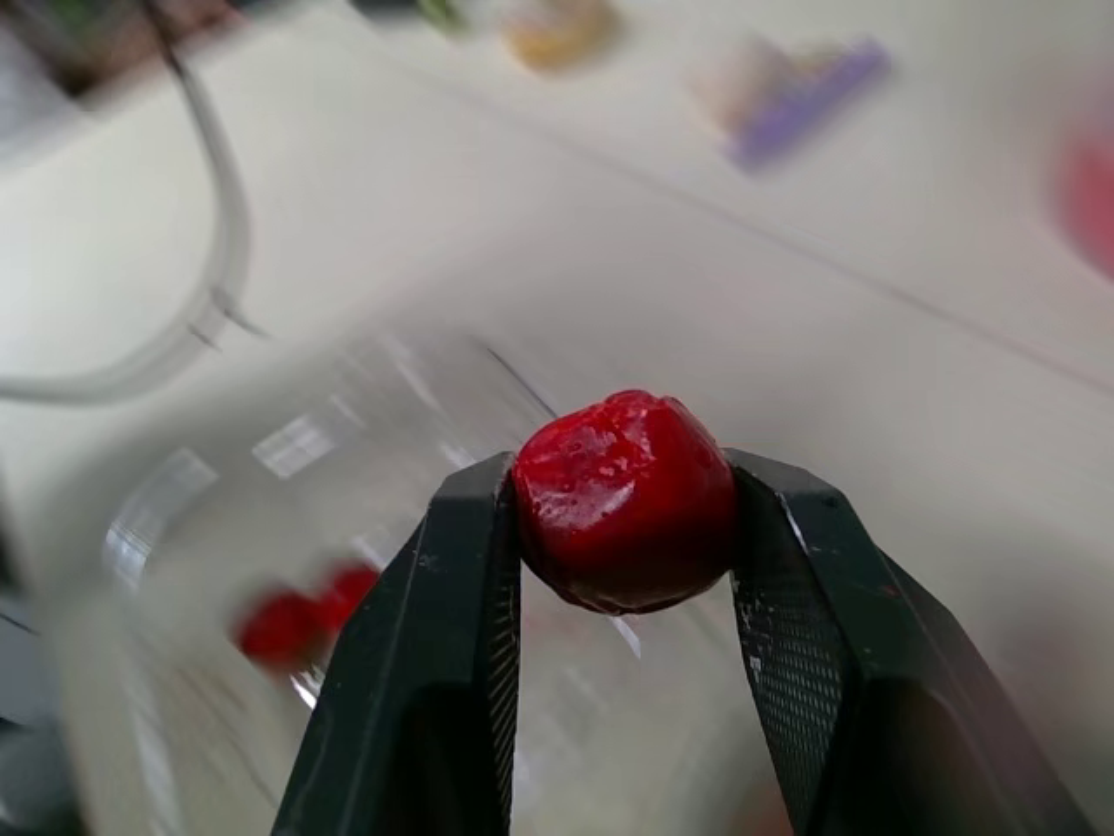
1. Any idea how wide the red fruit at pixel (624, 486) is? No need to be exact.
0.03 meters.
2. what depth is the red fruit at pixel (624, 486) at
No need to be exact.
0.08 meters.
